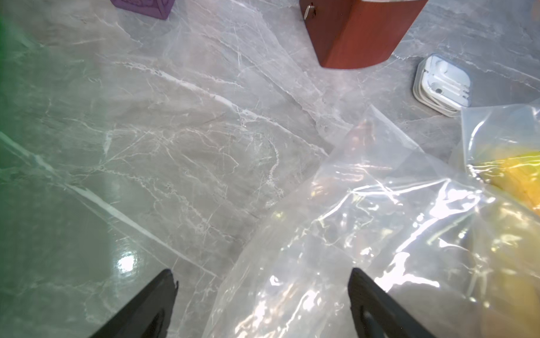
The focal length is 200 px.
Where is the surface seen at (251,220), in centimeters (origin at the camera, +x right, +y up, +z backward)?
(-1.6, -4.1, -17.0)

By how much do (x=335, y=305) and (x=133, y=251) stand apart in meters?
0.164

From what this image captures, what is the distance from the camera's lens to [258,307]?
153mm

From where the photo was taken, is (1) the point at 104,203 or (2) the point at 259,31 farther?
(2) the point at 259,31

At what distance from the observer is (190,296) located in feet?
0.484

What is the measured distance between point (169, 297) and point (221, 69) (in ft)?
0.623

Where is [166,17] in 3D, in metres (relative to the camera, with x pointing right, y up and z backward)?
(-0.110, 0.151, -0.206)

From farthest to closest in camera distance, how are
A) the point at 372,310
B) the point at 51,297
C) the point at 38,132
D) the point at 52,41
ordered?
the point at 52,41, the point at 38,132, the point at 51,297, the point at 372,310

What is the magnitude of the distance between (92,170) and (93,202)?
25 millimetres

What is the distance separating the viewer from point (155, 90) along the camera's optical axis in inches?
7.27

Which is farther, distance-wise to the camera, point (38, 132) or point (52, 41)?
point (52, 41)

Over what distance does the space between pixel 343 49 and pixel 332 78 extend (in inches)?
1.09

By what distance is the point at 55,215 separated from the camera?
14.4 centimetres

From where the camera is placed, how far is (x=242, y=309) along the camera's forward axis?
0.151 m

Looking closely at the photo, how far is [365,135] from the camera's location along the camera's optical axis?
21.4 centimetres

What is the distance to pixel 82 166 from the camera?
0.513 ft

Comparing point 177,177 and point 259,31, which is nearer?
point 177,177

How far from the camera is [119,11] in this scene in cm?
20.0

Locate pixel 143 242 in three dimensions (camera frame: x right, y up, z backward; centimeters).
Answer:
(-9.8, -5.3, -15.1)

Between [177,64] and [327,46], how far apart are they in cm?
15.7

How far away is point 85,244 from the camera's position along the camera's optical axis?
143mm

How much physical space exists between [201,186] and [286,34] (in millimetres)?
189

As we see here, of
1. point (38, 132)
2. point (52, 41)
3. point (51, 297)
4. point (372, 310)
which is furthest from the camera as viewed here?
point (52, 41)
